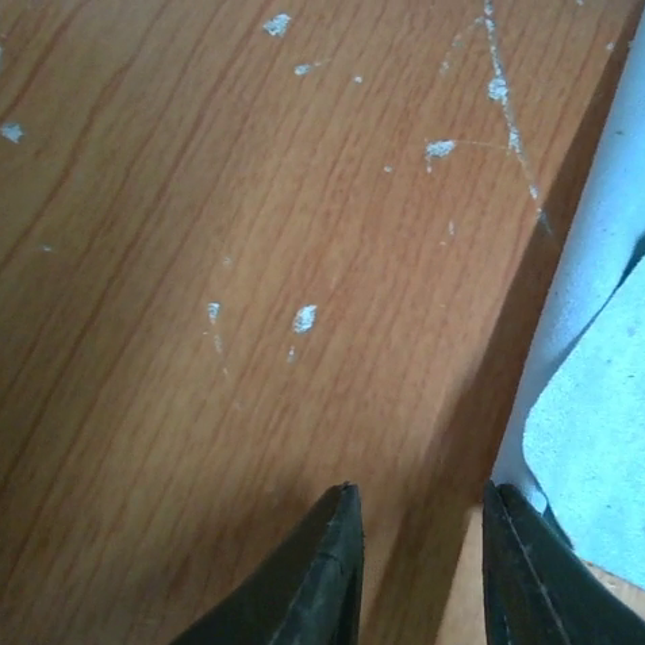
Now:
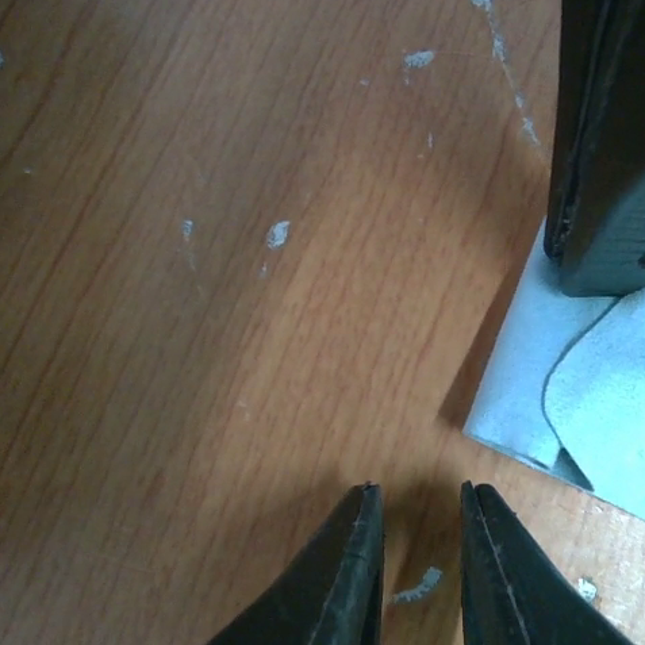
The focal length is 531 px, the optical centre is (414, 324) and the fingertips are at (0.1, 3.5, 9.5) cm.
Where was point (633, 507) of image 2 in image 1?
[637, 579]
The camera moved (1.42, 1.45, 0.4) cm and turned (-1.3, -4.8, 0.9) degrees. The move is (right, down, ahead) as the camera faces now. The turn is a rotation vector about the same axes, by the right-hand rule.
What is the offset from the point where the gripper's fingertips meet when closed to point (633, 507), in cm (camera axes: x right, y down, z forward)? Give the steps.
Same point in image 1: (637, 579)
Lens distortion: small
Without the rotation = (637, 579) rotated by (1.3, 4.8, -0.9) degrees = (693, 570)
Disparity in y = 570 - 507 = 63 px
Pixels from centre = 570 - 324 = 246 px
Depth = (focal length * move down - pixels from centre * move ahead) / disparity = (531 * 1.45 - 246 * 0.4) / 63 = (769.95 - 98.4) / 63 = 671.55 / 63 = 10.7 cm
Right of the camera = (x - centre x) * depth / focal length = (633 - 414) * 10.7 / 531 = 4.4 cm
Down from the camera = (y - centre y) * depth / focal length = (507 - 324) * 10.7 / 531 = 3.7 cm
Offset = (right, down, depth) - fingertips = (4.4, 3.7, 10.7) - (0.1, 3.5, 9.5) = (4.3, 0.2, 1.2) cm
Between the fingers? maybe
